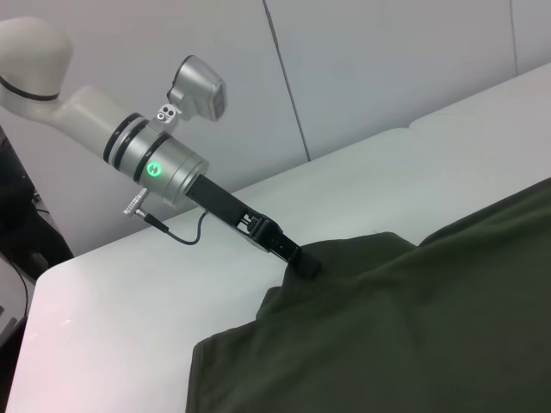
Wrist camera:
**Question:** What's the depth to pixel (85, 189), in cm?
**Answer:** Maybe 76.5 centimeters.

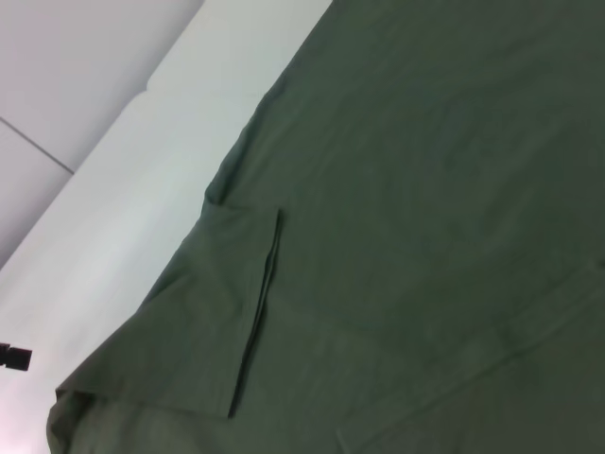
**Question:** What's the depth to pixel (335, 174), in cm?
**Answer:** Maybe 49.6 centimeters.

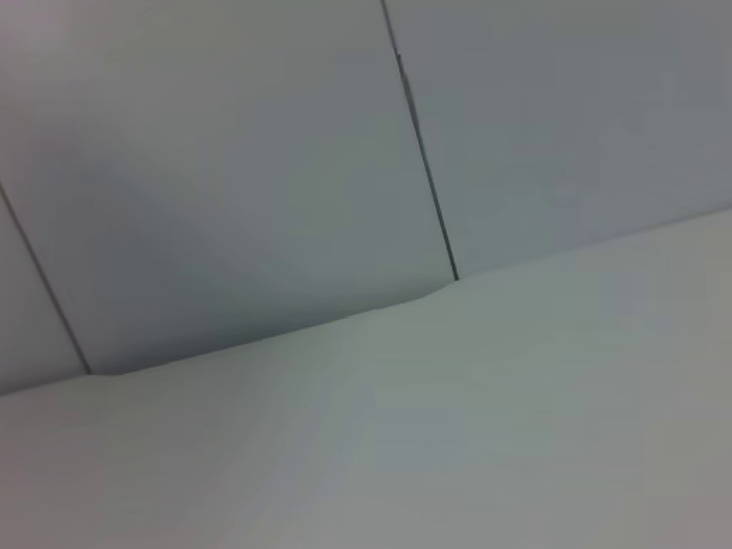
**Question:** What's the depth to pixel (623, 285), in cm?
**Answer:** Maybe 73.5 centimeters.

